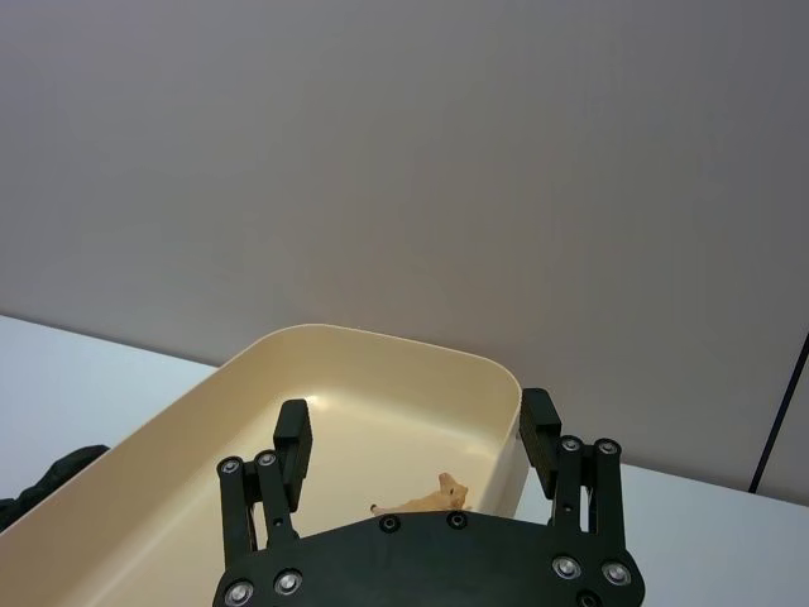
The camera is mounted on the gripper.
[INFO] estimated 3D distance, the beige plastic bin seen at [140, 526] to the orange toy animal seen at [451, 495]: 9 inches
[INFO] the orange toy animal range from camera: 15 inches
